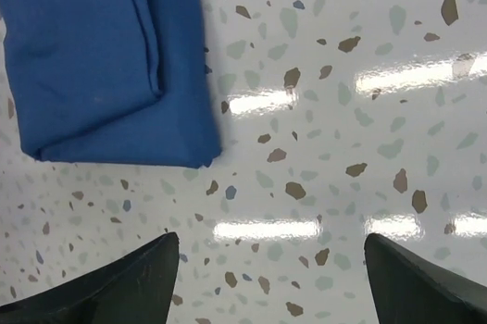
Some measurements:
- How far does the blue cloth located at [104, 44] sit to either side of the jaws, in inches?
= 6.1 left
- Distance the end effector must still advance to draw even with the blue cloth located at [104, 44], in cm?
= 23.8
